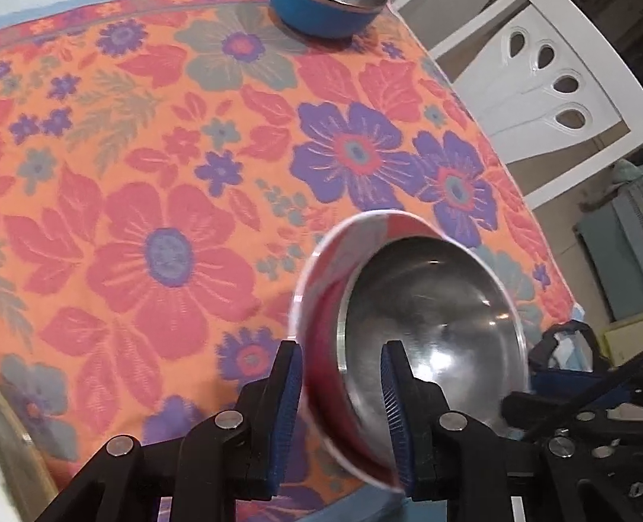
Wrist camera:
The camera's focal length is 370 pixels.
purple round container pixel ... Not in the image.
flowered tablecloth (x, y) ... (135, 171)
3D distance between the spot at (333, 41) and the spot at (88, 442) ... 39.7 centimeters.
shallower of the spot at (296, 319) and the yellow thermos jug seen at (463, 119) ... Not found.
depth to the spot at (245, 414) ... 8.7 centimeters.
